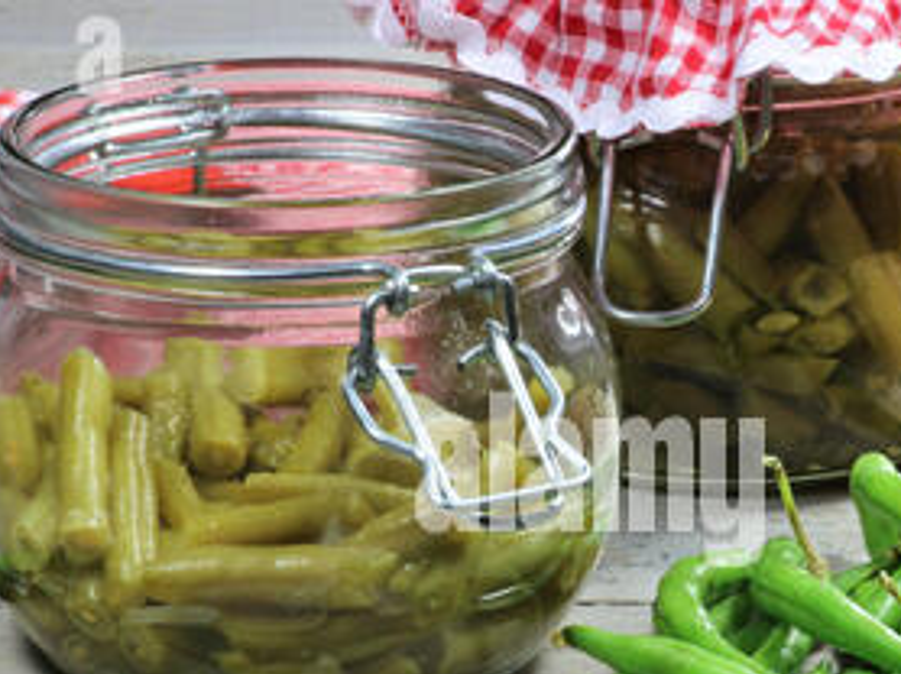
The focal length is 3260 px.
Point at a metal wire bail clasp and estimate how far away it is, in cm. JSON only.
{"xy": [513, 377], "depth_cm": 54.6}
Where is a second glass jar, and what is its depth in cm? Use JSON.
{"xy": [821, 273], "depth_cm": 64.5}
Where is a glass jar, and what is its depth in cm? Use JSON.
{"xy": [290, 387], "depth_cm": 56.0}
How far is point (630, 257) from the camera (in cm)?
65.3
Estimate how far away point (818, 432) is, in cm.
67.0
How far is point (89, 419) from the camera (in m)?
0.561
